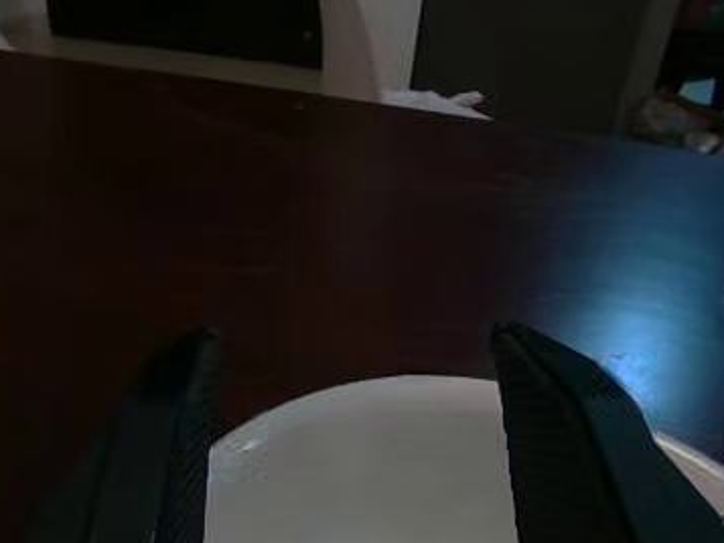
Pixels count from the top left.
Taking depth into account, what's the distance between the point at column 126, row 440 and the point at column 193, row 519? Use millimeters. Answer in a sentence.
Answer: The distance of the point at column 126, row 440 from the point at column 193, row 519 is about 14 mm.
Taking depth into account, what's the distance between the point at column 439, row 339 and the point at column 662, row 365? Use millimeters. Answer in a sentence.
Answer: The distance of the point at column 439, row 339 from the point at column 662, row 365 is about 78 mm.
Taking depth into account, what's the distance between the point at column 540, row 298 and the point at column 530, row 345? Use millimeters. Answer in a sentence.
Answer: The distance of the point at column 540, row 298 from the point at column 530, row 345 is about 243 mm.
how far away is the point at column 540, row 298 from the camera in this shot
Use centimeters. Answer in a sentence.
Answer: The camera is separated from the point at column 540, row 298 by 33.9 cm.
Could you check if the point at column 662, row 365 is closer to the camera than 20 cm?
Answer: No
